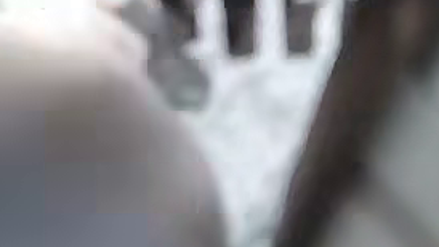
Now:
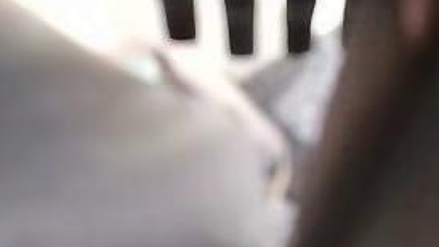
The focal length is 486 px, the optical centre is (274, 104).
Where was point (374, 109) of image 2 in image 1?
on the gripper
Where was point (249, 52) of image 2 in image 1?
on the gripper
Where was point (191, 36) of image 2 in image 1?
on the gripper
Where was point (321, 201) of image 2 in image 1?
on the gripper
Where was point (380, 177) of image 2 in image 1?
on the gripper
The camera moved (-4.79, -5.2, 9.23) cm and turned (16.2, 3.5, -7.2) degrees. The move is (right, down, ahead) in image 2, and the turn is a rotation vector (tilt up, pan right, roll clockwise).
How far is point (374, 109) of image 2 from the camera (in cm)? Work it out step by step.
In image 1: it moves with the camera, so can't triangulate
Depth by eye ≈ 5.9 cm
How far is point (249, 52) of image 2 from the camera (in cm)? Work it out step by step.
In image 1: it moves with the camera, so can't triangulate
Depth by eye ≈ 17.8 cm
